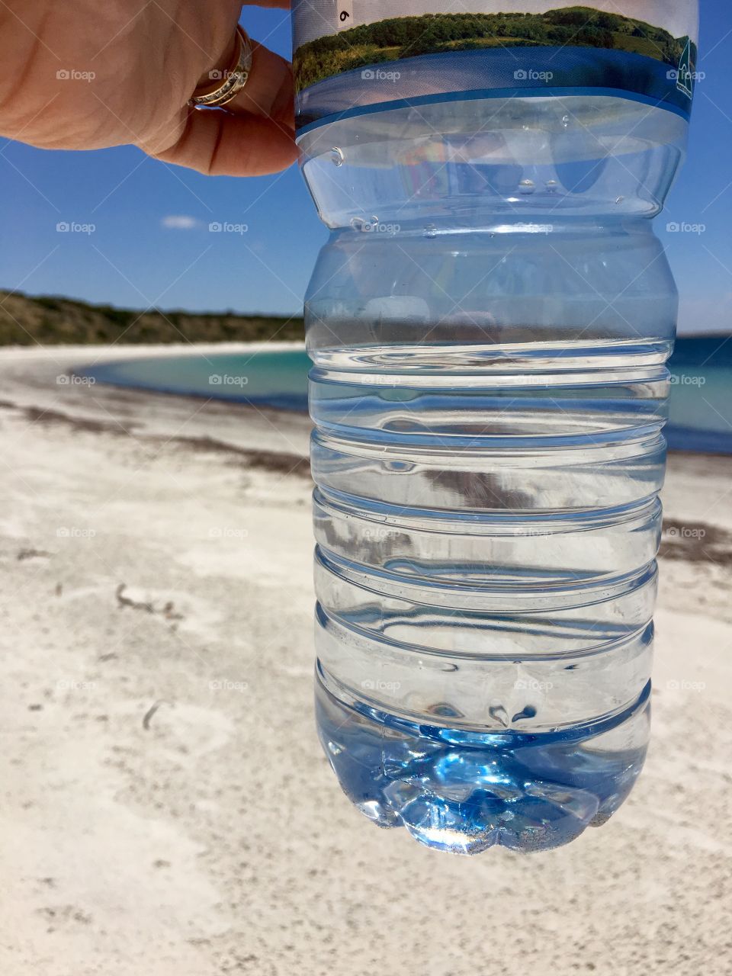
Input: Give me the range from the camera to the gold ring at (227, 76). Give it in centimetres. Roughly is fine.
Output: 23
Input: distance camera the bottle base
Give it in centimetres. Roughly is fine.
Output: 22
